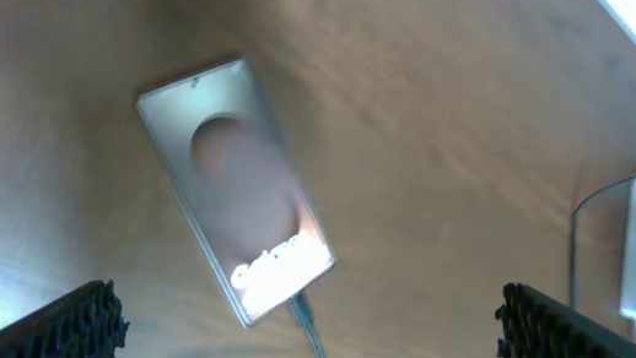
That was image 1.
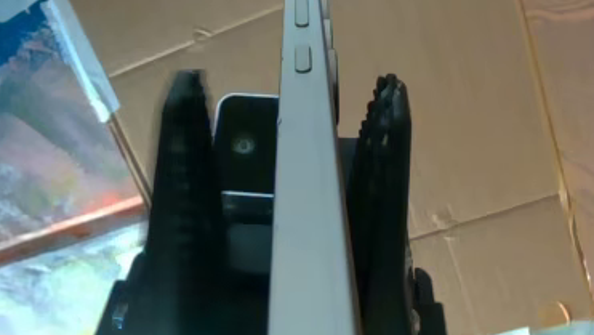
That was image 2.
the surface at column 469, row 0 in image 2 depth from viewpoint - 26.6 inches
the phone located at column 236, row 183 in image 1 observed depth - 10.4 inches
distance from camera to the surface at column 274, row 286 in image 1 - 10.9 inches
